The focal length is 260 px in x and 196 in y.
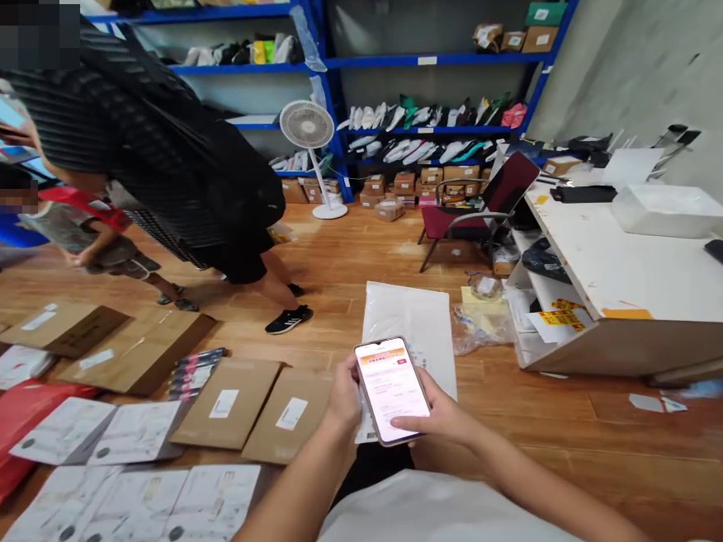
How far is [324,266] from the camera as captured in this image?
2.005m

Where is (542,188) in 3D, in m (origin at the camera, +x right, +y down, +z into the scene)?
(0.895, -0.537, 1.181)

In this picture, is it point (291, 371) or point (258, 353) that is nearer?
point (291, 371)

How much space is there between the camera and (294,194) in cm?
283.7

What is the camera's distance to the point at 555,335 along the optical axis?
94.3 centimetres

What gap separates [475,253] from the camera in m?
2.019

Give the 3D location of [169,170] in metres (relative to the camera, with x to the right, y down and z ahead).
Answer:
(-0.527, -0.368, 0.809)

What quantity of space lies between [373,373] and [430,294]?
0.700 ft

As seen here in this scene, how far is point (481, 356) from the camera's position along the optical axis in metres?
1.344

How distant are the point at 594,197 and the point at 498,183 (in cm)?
54.4

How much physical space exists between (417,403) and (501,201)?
1.487m

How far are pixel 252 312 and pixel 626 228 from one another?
6.840 ft

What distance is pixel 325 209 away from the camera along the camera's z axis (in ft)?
8.803

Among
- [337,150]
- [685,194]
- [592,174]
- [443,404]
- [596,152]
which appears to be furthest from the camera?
[337,150]

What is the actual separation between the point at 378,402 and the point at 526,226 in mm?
1670

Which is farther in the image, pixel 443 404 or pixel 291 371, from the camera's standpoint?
pixel 291 371

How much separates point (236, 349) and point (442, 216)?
68.29 inches

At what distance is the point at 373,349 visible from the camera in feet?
1.163

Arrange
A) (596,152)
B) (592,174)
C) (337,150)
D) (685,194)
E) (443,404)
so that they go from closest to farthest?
(443,404), (685,194), (592,174), (596,152), (337,150)

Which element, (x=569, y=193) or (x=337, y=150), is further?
(x=337, y=150)

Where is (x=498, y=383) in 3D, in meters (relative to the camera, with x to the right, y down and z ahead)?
(0.715, 0.776, 1.237)

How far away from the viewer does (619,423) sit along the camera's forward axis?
3.429 feet

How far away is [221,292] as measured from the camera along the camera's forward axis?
2.119 m
